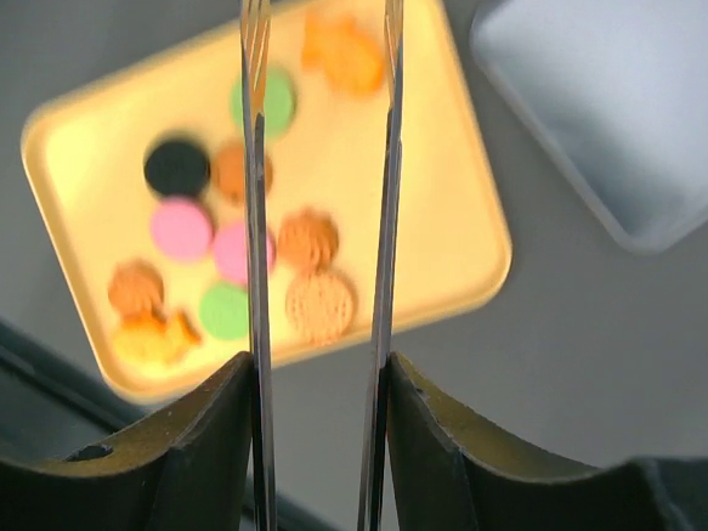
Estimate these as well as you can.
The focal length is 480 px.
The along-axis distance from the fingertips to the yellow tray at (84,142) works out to 22.7 cm.
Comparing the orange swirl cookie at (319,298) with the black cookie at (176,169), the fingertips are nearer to the orange swirl cookie.
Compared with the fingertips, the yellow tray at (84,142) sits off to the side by 17.6 cm to the left.
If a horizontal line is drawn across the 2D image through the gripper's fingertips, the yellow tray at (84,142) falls above it.
